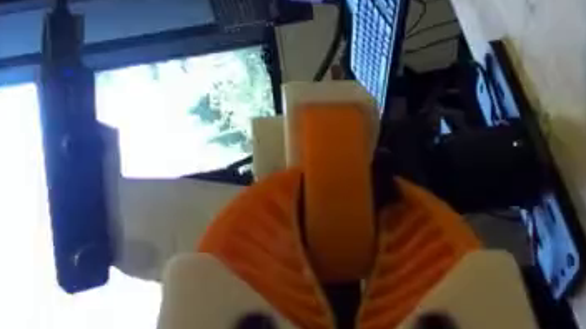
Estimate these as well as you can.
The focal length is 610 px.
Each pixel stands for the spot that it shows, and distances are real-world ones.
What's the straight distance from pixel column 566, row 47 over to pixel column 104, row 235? 0.294 m
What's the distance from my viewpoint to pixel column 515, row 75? 0.459 m
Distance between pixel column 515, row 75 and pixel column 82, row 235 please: 0.328 m
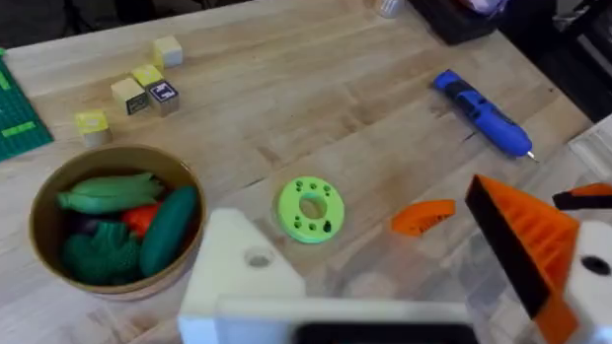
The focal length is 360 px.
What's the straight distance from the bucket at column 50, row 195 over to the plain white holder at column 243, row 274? 0.288 m
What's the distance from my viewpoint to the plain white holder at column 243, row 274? 0.104 m
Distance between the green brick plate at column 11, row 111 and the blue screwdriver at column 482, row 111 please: 0.691 m
